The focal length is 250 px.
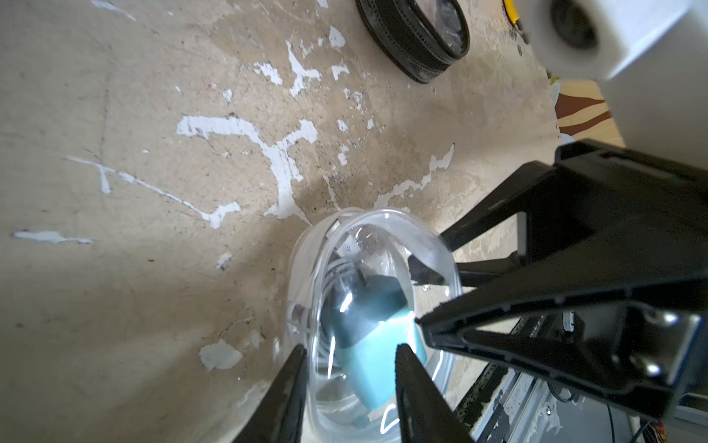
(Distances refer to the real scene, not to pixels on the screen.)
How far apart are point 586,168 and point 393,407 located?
5.31 inches

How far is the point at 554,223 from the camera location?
0.121 m

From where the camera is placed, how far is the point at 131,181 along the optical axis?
0.099m

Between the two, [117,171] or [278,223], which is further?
[278,223]

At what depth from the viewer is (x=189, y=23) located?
11.9cm

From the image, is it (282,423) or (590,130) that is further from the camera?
(590,130)

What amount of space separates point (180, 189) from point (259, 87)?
6.6 centimetres

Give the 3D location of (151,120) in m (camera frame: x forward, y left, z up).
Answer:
(0.106, 0.085, 0.039)

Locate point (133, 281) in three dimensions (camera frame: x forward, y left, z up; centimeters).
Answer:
(9.6, 8.4, -2.3)

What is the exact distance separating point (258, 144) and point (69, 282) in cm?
8.8

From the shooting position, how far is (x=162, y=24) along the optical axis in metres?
0.112

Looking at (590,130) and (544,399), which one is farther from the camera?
(590,130)

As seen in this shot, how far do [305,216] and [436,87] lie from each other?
0.191m

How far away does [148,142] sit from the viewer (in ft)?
0.341

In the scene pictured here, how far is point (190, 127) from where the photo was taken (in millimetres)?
114

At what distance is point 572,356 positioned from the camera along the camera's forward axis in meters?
0.096

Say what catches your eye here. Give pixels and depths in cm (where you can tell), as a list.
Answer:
- coiled white cable (341,267)
- teal plug block (377,345): 11.1 cm

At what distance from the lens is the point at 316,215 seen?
0.147 metres
